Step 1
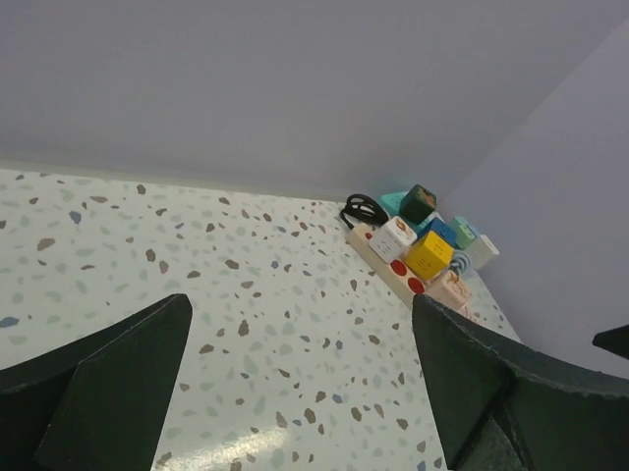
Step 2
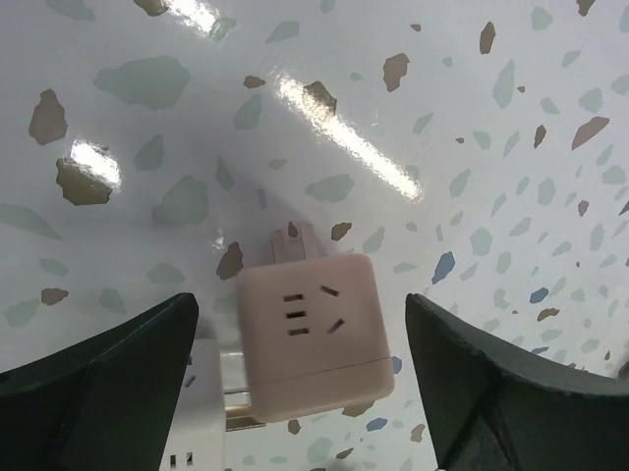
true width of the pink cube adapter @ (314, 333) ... 5.3cm
